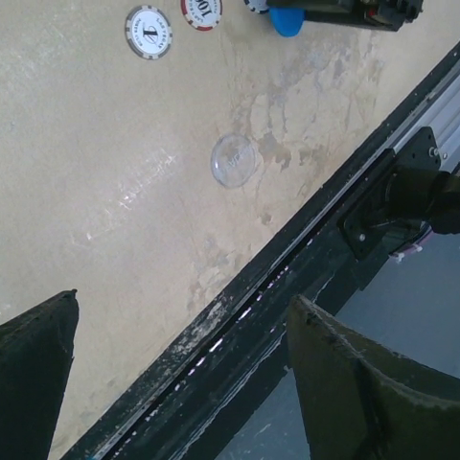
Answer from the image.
Prompt: How far forward is the token at <149, 33>, measured from the fingertips along where the gripper points?
Response: About 25.5 centimeters, forward only.

Prompt: The token at <149, 33>, left or right of the fingertips, and how much?
Response: It comes to 3.6 centimeters to the left.

